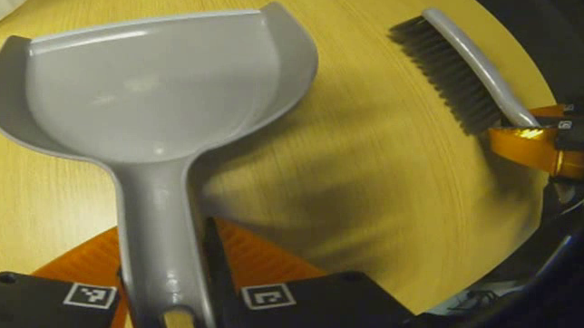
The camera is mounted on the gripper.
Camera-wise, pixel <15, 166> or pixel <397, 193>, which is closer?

Pixel <15, 166>

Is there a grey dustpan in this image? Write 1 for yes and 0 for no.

1

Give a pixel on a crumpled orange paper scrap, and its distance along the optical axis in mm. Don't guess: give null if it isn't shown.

null

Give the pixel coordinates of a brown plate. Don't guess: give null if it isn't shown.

null

